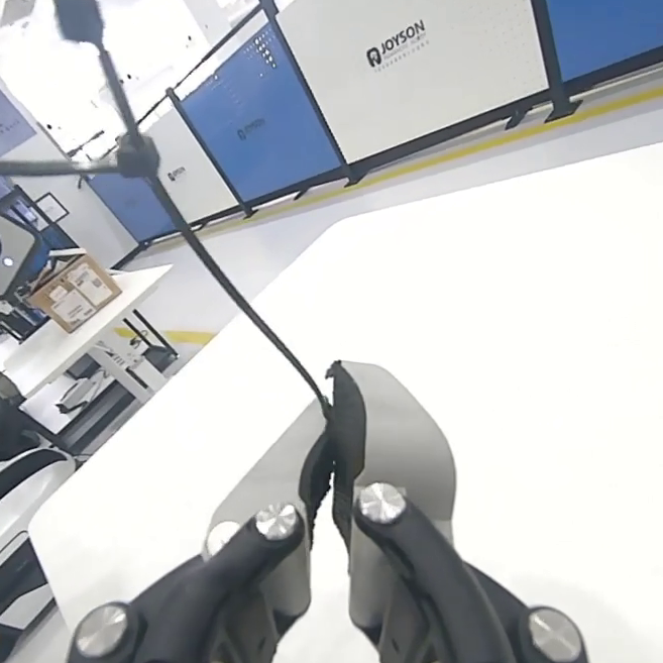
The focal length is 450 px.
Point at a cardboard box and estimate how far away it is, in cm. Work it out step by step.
Pixel: (79, 284)
Edge pixels: (53, 319), (98, 263)
Size in the image = sqrt((98 - 53)^2 + (319 - 263)^2) = 72 px
Real size ≈ 25.3 cm
Distance from the camera = focal length * real size / size in the image = 450 * 25.3 / 72 = 158.1 cm
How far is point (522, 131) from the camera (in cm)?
217.7
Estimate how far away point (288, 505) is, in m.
0.09
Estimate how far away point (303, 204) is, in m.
3.24
